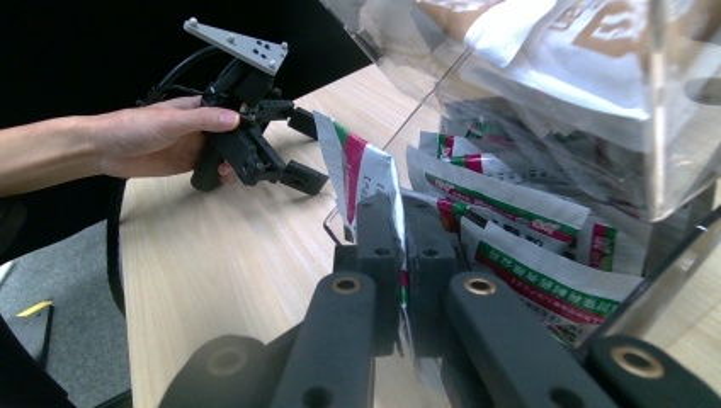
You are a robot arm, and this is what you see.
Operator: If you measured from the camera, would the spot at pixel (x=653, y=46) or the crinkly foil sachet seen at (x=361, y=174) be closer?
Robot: The spot at pixel (x=653, y=46)
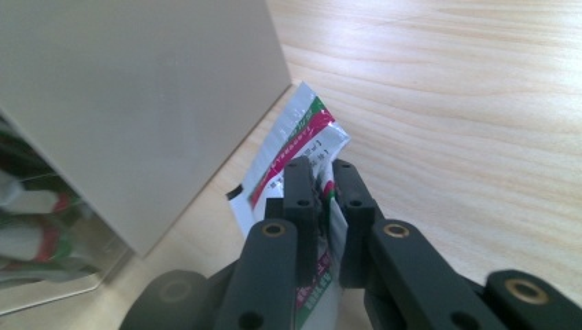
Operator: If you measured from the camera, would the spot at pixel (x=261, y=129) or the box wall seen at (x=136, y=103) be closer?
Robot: The box wall seen at (x=136, y=103)
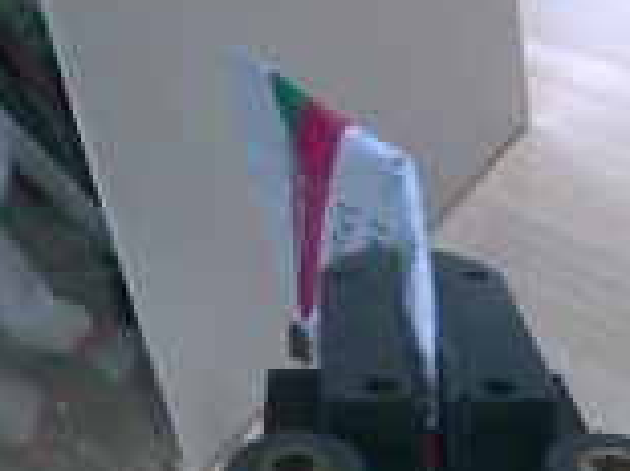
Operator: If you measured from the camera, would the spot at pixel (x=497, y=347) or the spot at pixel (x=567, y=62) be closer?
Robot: The spot at pixel (x=497, y=347)
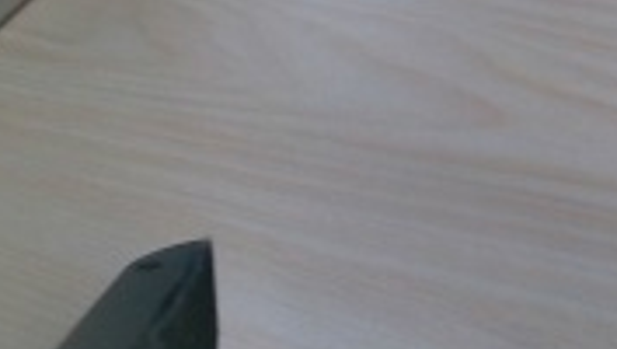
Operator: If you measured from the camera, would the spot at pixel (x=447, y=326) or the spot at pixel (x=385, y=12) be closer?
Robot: The spot at pixel (x=447, y=326)
